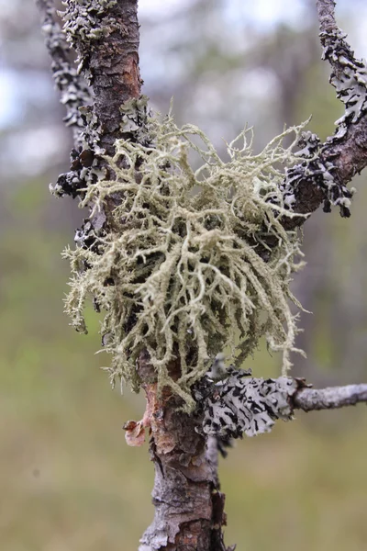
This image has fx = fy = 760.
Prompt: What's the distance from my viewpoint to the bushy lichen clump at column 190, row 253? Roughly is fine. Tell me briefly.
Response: Maybe 215 mm.

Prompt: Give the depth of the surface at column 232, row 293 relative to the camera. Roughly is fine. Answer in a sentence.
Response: I'd say 218 mm.

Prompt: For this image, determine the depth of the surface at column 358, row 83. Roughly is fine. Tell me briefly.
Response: Depth: 232 mm.

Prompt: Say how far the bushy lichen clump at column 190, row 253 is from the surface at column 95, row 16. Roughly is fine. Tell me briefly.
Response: Looks like 84 mm.

